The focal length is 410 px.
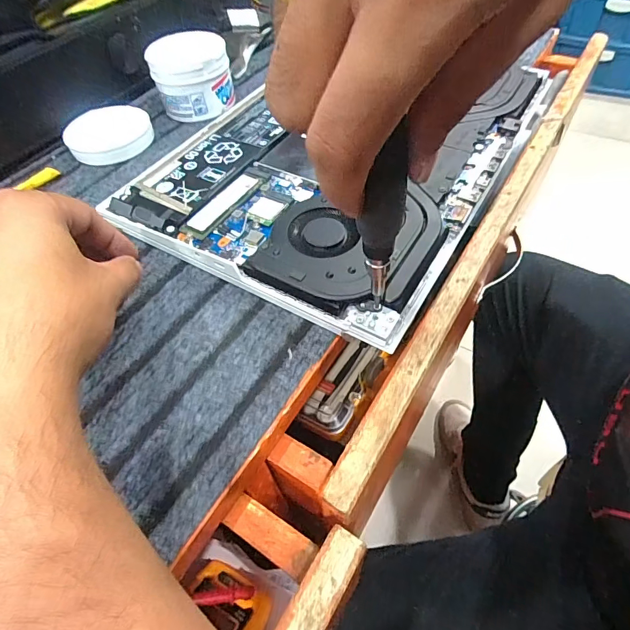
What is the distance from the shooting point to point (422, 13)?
0.091 m

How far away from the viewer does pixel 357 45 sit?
101 mm

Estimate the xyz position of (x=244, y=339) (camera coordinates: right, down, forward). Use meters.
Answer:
(-0.044, 0.015, 0.256)

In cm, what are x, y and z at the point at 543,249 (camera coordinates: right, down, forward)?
(101.3, -29.1, 184.0)

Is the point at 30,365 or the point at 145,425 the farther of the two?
the point at 145,425

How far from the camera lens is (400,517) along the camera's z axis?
0.875 meters

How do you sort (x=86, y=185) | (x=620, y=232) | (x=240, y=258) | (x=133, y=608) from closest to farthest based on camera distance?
(x=133, y=608) < (x=240, y=258) < (x=86, y=185) < (x=620, y=232)

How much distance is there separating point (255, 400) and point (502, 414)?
636mm

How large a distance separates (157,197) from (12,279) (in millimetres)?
178

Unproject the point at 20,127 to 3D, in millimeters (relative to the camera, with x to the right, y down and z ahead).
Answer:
(-274, -174, 384)

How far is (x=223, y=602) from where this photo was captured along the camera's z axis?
0.272m

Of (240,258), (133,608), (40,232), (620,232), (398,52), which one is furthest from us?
(620,232)

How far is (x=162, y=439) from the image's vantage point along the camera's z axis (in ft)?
0.724

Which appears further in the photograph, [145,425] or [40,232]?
[145,425]

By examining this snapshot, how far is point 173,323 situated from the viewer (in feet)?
0.877

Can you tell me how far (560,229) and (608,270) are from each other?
0.862 ft

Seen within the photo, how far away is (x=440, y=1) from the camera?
0.089 meters

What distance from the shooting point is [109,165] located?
378 millimetres

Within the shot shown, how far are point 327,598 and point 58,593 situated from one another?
0.359ft

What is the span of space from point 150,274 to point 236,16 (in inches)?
14.21

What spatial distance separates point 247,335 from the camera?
258mm

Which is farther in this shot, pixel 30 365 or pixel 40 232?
pixel 40 232

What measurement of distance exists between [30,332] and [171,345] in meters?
0.115
